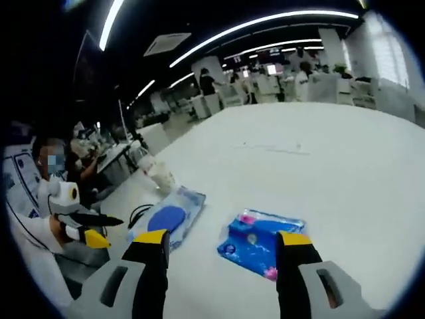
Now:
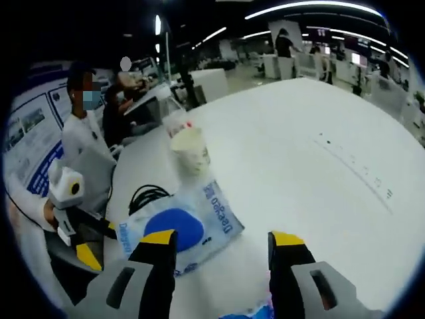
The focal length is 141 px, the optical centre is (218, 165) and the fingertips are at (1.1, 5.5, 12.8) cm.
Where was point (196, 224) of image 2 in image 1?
[181, 209]
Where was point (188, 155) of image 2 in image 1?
[161, 176]
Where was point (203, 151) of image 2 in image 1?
[169, 173]
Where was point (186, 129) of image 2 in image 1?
[154, 165]
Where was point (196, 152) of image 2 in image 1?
[166, 174]
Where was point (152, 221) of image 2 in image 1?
[151, 221]
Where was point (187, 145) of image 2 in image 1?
[159, 171]
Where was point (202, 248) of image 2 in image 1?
[186, 222]
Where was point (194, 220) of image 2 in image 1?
[178, 207]
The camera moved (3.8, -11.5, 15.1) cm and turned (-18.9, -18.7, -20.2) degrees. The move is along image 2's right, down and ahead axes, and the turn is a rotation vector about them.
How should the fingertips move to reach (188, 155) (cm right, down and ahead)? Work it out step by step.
In image 1: (161, 176)
Lens distortion: small
With the camera's turn undone = (161, 176) rotated by (18.9, 18.7, 20.2) degrees = (216, 118)
Parallax in y = 118 - 155 = -37 px
Pixels from centre = 118 - 165 = -47 px
Depth = (focal length × move down - pixels from centre × move ahead) / parallax = (141 × (-11.5) - (-47) × 15.1) / (-37) = (-1621.5 - (-709.7)) / (-37) = -911.8 / (-37) = 24.6 cm
Right of the camera ≈ -5.4 cm
Down from the camera ≈ -1.9 cm
Offset = (right, down, depth) - fingertips = (-5.4, -1.9, 24.6) - (1.1, 5.5, 12.8) = (-6.5, -7.4, 11.8) cm
Between the fingers? no
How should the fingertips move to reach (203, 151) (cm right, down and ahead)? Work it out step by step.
In image 1: (169, 173)
Lens distortion: small
With the camera's turn undone = (169, 173) rotated by (18.9, 18.7, 20.2) degrees = (224, 117)
Parallax in y = 117 - 151 = -34 px
Pixels from centre = 117 - 165 = -48 px
Depth = (focal length × move down - pixels from centre × move ahead) / parallax = (141 × (-11.5) - (-48) × 15.1) / (-34) = (-1621.5 - (-724.8)) / (-34) = -896.7 / (-34) = 26.4 cm
Right of the camera ≈ -2.9 cm
Down from the camera ≈ -2.8 cm
Offset = (right, down, depth) - fingertips = (-2.9, -2.8, 26.4) - (1.1, 5.5, 12.8) = (-4.0, -8.3, 13.6) cm
Between the fingers? no
